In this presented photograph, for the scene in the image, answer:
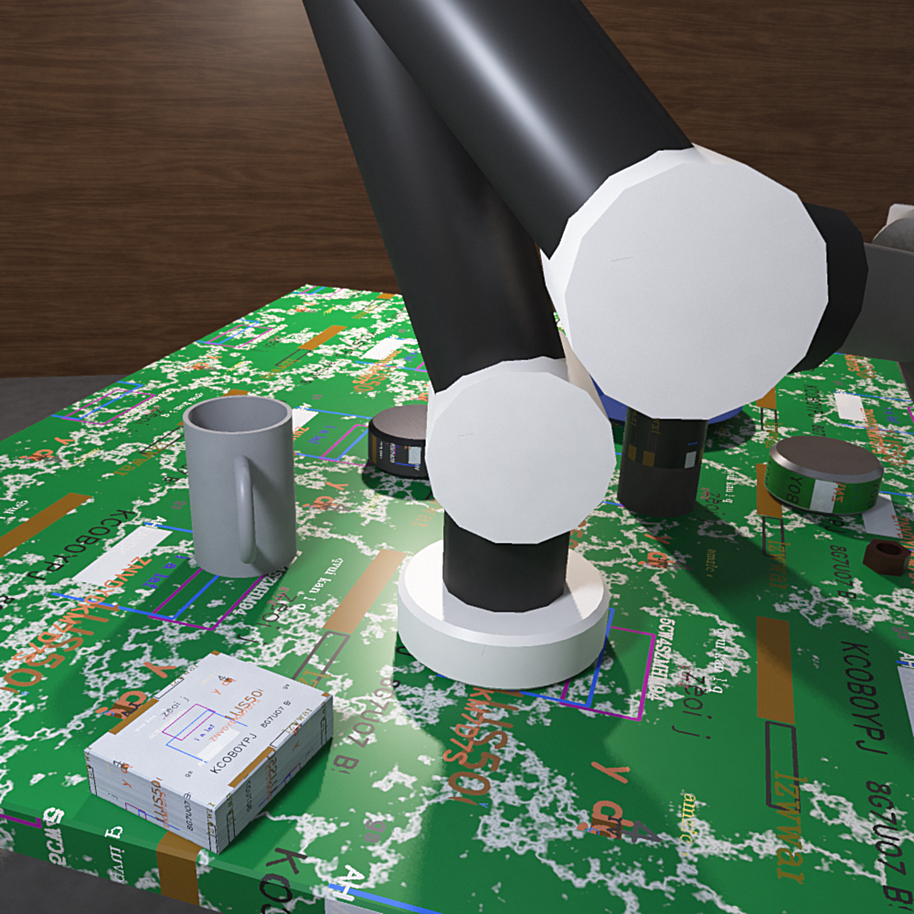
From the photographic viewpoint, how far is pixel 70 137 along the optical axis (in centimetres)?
292.8

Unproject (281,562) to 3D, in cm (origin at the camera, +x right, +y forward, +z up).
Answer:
(-11.4, 61.5, -6.9)

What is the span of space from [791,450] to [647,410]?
0.44m

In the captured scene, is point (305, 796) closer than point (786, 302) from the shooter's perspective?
No

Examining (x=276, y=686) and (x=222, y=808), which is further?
(x=276, y=686)

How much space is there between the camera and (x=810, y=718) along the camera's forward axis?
1.627 feet

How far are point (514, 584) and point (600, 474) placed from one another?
0.275 feet

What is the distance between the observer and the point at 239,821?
40.8 centimetres

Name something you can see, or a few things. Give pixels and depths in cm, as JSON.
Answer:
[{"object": "nut", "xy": [887, 557], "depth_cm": 63.2}, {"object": "can", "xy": [823, 475], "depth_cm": 70.3}]

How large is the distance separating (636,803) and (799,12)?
3.45 meters

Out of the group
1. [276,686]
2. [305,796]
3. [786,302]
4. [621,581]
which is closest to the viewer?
[786,302]

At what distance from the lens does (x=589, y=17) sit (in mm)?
368

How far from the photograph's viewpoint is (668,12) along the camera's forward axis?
3.15 meters

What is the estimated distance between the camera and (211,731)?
432 millimetres

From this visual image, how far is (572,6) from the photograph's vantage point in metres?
0.36

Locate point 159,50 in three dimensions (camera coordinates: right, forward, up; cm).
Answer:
(-91.1, 288.3, 124.3)

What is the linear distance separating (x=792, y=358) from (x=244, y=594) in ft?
1.22

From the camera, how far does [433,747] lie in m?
0.47
